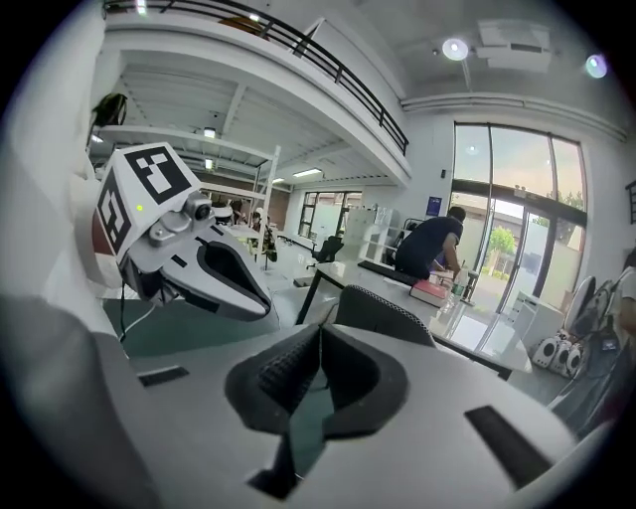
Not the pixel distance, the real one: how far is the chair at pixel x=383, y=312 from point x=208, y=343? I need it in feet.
4.2
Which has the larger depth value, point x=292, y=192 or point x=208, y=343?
point x=292, y=192
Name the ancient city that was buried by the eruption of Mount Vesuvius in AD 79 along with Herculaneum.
Pompeii
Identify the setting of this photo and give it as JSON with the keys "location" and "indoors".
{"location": "workshop or lab-like room with an upper level", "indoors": true}
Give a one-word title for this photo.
Workspace
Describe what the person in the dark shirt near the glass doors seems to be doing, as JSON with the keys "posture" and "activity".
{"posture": "bending forward", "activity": "leaning over a table, seemingly handling something on it"}
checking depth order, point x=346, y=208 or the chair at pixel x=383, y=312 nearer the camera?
chair at pixel x=383, y=312
